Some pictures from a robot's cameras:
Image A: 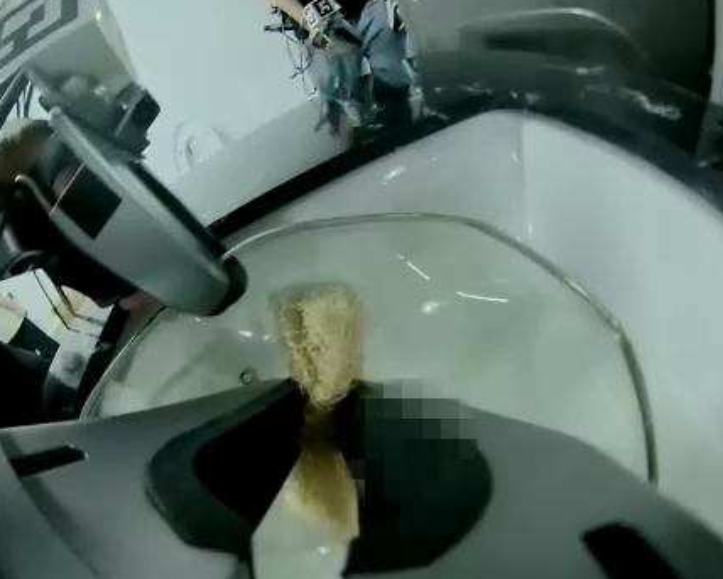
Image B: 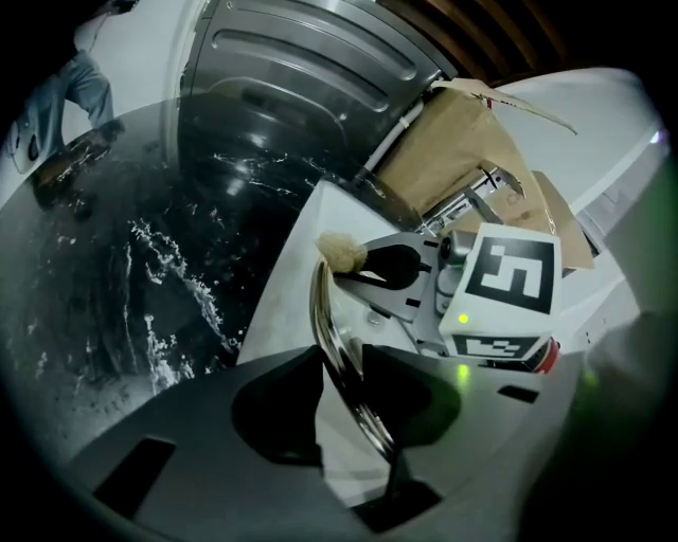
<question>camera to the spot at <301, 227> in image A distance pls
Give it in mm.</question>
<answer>160 mm</answer>
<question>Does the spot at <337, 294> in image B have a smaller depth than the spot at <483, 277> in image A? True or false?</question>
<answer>false</answer>
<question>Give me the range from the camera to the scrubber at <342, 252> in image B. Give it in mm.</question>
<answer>152 mm</answer>
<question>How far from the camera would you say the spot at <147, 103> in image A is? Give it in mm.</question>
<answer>91 mm</answer>
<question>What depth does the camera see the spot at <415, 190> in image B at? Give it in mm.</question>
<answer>298 mm</answer>
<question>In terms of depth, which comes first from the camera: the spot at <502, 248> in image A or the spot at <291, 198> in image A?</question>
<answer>the spot at <291, 198> in image A</answer>
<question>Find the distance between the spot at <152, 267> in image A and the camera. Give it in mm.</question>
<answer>72 mm</answer>
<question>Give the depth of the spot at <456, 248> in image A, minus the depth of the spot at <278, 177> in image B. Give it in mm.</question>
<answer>59 mm</answer>
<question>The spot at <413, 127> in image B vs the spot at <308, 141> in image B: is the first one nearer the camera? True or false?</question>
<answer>false</answer>
